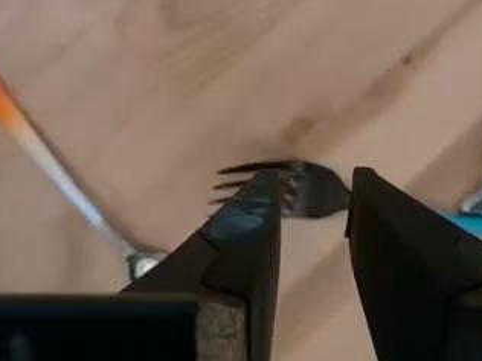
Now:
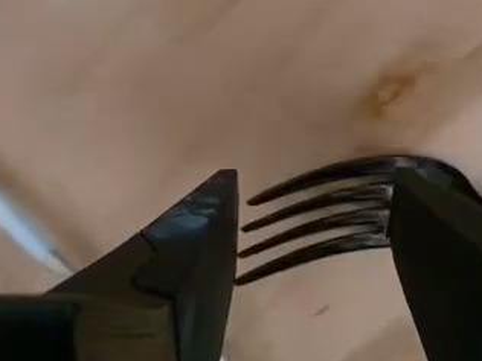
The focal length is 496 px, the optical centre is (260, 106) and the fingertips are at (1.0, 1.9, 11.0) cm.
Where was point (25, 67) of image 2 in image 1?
[94, 113]
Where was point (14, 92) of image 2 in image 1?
[87, 126]
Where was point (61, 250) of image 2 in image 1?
[108, 220]
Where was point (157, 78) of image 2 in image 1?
[166, 121]
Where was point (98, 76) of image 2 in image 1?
[134, 119]
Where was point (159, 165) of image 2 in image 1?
[163, 169]
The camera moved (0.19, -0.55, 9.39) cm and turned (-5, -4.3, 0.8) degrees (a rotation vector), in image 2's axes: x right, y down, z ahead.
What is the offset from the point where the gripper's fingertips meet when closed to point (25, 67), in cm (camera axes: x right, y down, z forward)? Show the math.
Match in image 1: (94, 113)
Lens distortion: small
Corrected for the turn = (94, 113) rotated by (5, 4.3, -0.8) degrees = (134, 72)
Parallax in x = 134 - 25 = 109 px
Pixels from centre = 134 - 260 = -126 px
Depth = (focal length · move right - pixels from centre · move ahead) / parallax = (496 · 0.19 - (-126) · 9.39) / 109 = (94.24 - (-1183.14)) / 109 = 1277.38 / 109 = 11.7 cm
Right of the camera = (x - centre x) · depth / focal length = (25 - 260) · 11.7 / 496 = -5.5 cm
Down from the camera = (y - centre y) · depth / focal length = (67 - 106) · 11.7 / 496 = -0.9 cm
Offset = (right, down, depth) - fingertips = (-5.5, -0.9, 11.7) - (1.0, 1.9, 11.0) = (-6.5, -2.8, 0.7) cm
Between the fingers? no
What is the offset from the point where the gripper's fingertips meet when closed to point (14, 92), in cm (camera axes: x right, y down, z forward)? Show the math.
Match in image 1: (87, 126)
Lens distortion: small
Corrected for the turn = (87, 126) rotated by (5, 4.3, -0.8) degrees = (128, 85)
Parallax in x = 128 - 14 = 114 px
Pixels from centre = 128 - 260 = -132 px
Depth = (focal length · move right - pixels from centre · move ahead) / parallax = (496 · 0.19 - (-132) · 9.39) / 114 = (94.24 - (-1239.48)) / 114 = 1333.72 / 114 = 11.7 cm
Right of the camera = (x - centre x) · depth / focal length = (14 - 260) · 11.7 / 496 = -5.8 cm
Down from the camera = (y - centre y) · depth / focal length = (92 - 106) · 11.7 / 496 = -0.3 cm
Offset = (right, down, depth) - fingertips = (-5.8, -0.3, 11.7) - (1.0, 1.9, 11.0) = (-6.8, -2.2, 0.7) cm
Between the fingers? no
